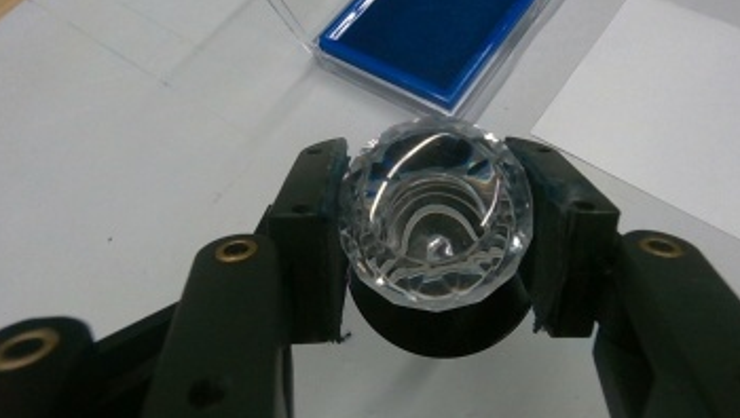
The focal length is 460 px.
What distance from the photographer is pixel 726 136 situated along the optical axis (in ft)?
0.62

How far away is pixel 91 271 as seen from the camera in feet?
0.74

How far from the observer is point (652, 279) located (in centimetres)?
6.7

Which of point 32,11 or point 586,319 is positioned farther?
point 32,11

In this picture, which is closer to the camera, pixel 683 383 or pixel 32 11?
pixel 683 383

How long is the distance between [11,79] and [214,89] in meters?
0.14

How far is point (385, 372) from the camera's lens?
18.0 centimetres

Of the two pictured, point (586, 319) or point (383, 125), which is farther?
point (383, 125)

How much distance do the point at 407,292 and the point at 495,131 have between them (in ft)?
0.47

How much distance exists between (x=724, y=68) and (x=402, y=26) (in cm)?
15.6

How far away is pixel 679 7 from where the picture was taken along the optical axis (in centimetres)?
22.2

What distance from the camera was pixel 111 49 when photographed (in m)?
0.29

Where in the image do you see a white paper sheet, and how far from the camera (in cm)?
[715,121], 19.4 cm

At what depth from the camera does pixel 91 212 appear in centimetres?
24.2

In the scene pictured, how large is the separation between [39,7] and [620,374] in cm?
40.2

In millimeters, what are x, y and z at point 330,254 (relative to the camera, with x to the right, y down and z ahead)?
(-7, 8, 85)

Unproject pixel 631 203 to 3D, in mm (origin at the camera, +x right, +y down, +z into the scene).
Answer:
(111, -2, 187)

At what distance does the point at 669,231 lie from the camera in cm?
17.9
